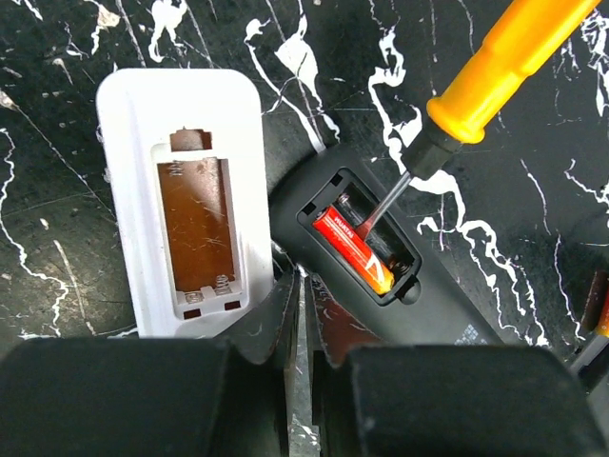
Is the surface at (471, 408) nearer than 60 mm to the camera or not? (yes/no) Yes.
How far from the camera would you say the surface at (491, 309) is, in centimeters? Approximately 21.2 cm.
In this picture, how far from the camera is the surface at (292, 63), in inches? Around 5.6 in.
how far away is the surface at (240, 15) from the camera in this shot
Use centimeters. Around 13.2 cm.
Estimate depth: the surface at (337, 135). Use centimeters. Maybe 15.5 cm.
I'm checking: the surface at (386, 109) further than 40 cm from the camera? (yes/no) No.
